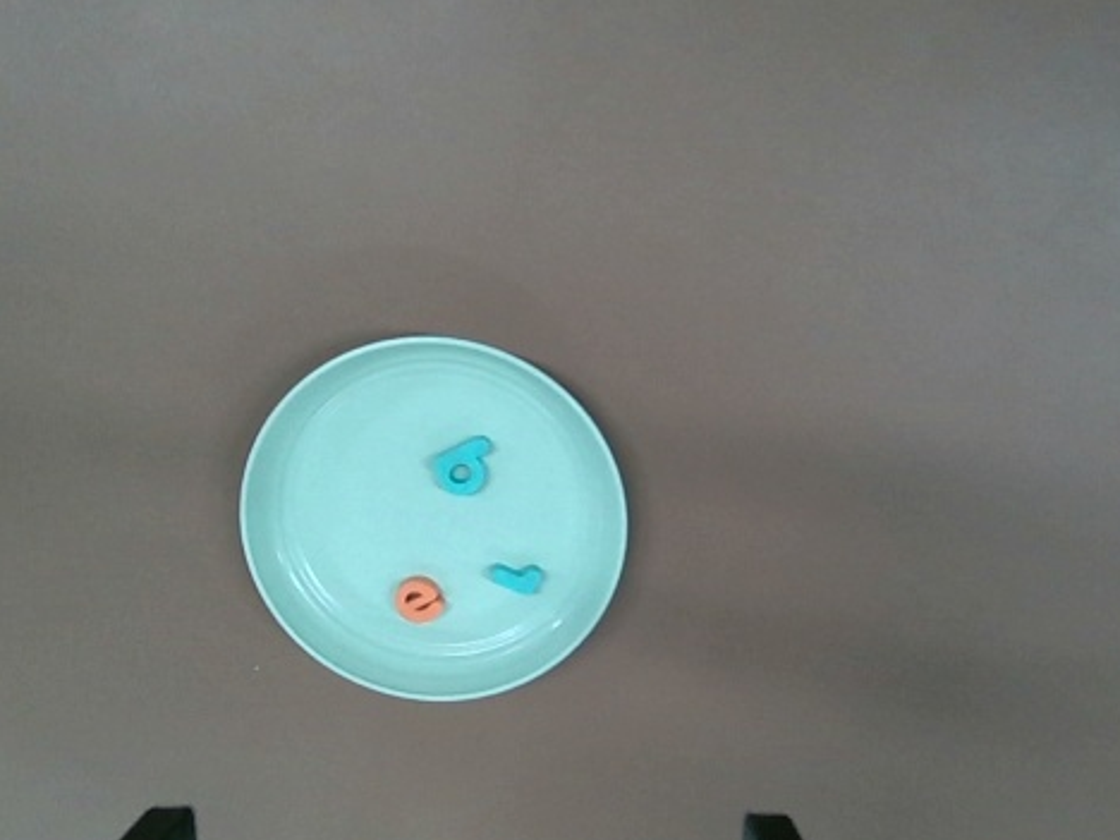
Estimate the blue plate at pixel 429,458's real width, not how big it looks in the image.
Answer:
~8 inches
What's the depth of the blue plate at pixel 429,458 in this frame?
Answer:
~19 inches
